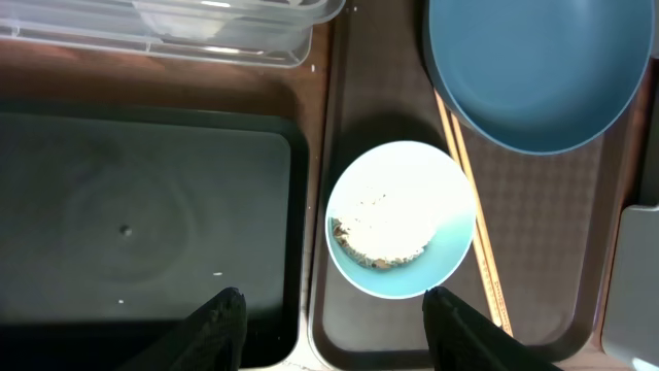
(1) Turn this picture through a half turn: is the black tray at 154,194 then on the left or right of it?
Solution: right
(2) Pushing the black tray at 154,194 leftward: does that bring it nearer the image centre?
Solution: no
